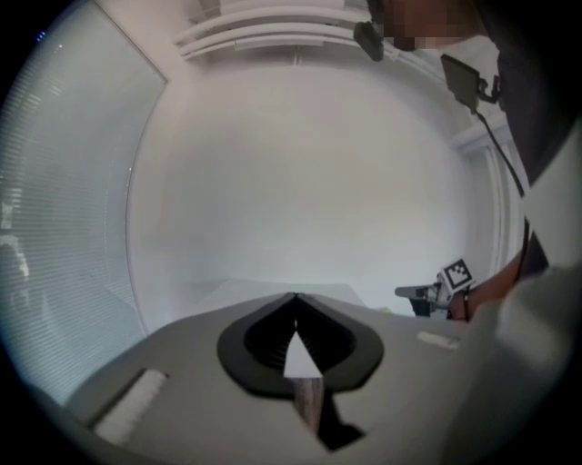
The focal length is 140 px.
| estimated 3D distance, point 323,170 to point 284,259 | 575 mm |
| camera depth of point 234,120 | 759 mm |
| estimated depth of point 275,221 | 784 mm |
